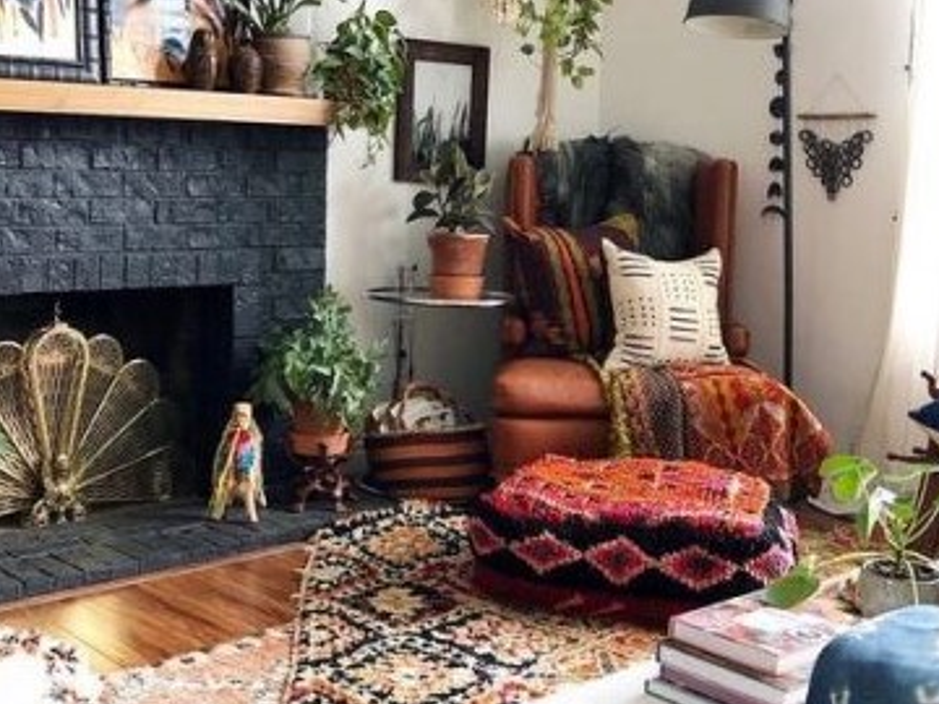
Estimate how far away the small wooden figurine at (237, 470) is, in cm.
376.6
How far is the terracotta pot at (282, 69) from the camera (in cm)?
388.3
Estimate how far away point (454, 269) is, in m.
4.230
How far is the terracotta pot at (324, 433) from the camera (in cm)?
391.6
